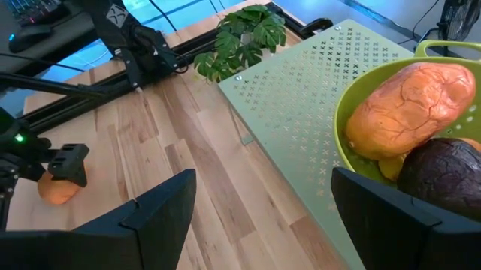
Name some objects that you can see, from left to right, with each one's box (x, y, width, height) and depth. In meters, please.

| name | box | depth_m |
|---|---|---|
| green potted plant | [194, 4, 92, 78] | 0.492 |
| green perforated metal panel | [219, 20, 194, 249] | 0.298 |
| green colander | [334, 40, 147, 144] | 0.206 |
| orange sweet potato | [345, 62, 131, 98] | 0.162 |
| yellow fruit | [378, 154, 29, 28] | 0.193 |
| dark purple vegetable | [398, 138, 83, 82] | 0.148 |
| black fan | [419, 0, 62, 43] | 1.362 |

